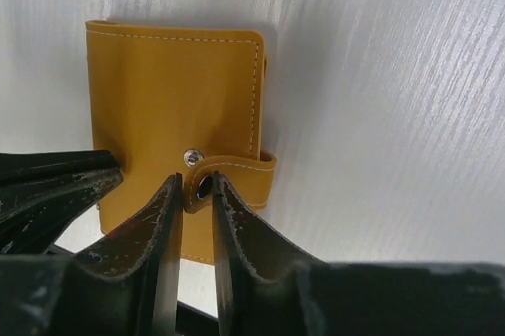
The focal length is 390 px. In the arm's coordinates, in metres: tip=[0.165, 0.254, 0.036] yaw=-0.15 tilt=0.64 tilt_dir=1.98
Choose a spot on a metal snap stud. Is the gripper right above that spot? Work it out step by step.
Metal snap stud: pixel (193, 156)
Where the gripper would land: (204, 175)
Gap right in the image ≈ -0.007 m
Gap up in the image ≈ 0.005 m
Image right, in the arm's axes = (cos(yaw), sin(yaw)) = (cos(-0.15), sin(-0.15)) = (0.989, -0.149)
Image up, in the arm's axes = (-sin(yaw), cos(yaw)) = (0.149, 0.989)
Move = gap right × image right + gap up × image up = -0.007 × (0.989, -0.149) + 0.005 × (0.149, 0.989) = (-0.006, 0.006) m
Goal = tip + move = (0.165, 0.254) + (-0.006, 0.006) = (0.159, 0.260) m
Distance to move = √((-0.006)² + 0.006²) = 0.008 m
Lined up (within 0.02 m)? 0.008 < 0.02, so yes
